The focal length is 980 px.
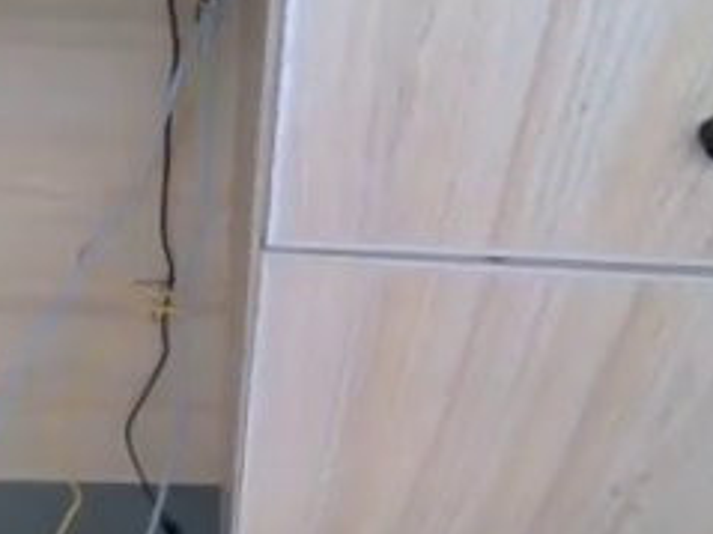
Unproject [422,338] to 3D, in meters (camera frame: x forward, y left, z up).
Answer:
(0.451, -0.030, -0.033)

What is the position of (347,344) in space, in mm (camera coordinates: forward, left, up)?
(450, 2, -36)

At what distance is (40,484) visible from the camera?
1.24m

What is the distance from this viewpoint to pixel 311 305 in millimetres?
433

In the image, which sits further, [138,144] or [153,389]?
[153,389]

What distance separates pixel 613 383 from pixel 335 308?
14.1cm

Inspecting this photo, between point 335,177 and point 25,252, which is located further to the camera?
point 25,252

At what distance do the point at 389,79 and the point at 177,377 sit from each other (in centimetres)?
82.2

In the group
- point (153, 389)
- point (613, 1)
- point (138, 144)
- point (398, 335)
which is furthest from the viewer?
point (153, 389)

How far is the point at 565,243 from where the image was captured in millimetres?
421

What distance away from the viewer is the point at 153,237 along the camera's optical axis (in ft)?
3.32

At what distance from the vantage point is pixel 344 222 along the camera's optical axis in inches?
15.97

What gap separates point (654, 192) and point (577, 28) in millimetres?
82

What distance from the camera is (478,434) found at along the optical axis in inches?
19.60

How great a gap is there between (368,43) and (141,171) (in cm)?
63.7

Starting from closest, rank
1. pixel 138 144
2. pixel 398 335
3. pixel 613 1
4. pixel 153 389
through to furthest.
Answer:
pixel 613 1
pixel 398 335
pixel 138 144
pixel 153 389

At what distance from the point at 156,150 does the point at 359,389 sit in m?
0.54

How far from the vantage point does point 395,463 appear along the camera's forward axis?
51.0 centimetres

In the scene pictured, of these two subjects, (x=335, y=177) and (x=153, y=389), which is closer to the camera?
(x=335, y=177)

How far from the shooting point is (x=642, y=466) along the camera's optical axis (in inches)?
20.73

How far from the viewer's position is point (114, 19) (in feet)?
2.84

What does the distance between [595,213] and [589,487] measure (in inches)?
7.34

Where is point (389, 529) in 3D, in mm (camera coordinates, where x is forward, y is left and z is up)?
(549, -20, -145)
